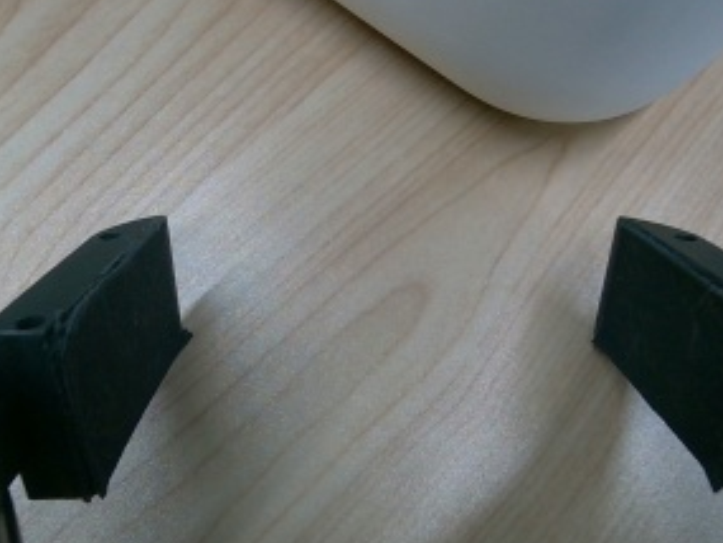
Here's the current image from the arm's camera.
(1) Okay, the point at (110, 44) versus the point at (473, 513): which one's closer to the camera?
Solution: The point at (473, 513)
(2) Okay, the point at (592, 267) versus the point at (123, 300): which one's closer to the camera?
Solution: The point at (123, 300)
(3) Say how far the point at (232, 216) is from the point at (399, 194).
Solution: 3.6 centimetres
(4) In this photo, does the point at (140, 128) lie less than 8 centimetres from the point the shot was taken from? Return a boolean.
Solution: False
(5) So is the point at (232, 216) further from the camera than 17 centimetres, would you say? Return a boolean.
Solution: False
